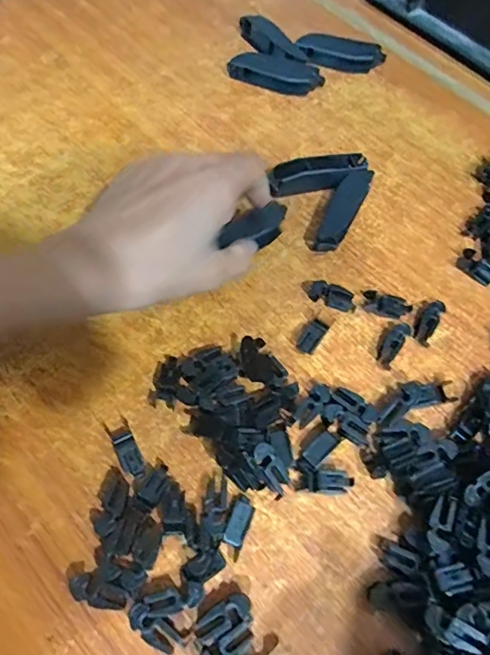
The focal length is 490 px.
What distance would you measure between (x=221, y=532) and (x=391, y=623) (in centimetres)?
8.9

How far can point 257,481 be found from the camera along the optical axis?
0.816 feet

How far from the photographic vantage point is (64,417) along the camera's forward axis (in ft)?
0.870

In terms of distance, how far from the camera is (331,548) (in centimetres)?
24.4

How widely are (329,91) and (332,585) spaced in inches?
14.05

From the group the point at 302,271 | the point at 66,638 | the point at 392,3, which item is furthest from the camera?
the point at 392,3

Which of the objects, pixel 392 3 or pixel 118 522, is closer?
pixel 118 522

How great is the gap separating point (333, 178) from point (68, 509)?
0.263 meters

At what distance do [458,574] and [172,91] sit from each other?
374 mm

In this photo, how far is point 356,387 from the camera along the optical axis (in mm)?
283

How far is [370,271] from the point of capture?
1.054ft

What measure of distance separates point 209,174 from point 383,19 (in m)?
0.334

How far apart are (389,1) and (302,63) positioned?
5.14 inches

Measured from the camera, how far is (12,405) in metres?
0.266

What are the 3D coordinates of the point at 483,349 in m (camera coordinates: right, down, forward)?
(0.146, 0.013, 0.300)

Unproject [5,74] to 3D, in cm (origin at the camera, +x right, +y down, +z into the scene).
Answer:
(-18.5, -19.5, 37.9)

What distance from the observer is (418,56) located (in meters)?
0.430

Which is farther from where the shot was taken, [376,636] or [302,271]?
[302,271]

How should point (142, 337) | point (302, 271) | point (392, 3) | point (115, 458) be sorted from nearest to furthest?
point (115, 458) < point (142, 337) < point (302, 271) < point (392, 3)

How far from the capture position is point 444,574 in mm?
224

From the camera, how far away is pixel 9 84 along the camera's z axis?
0.374 m

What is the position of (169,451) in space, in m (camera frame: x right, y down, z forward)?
(-0.040, 0.066, 0.261)
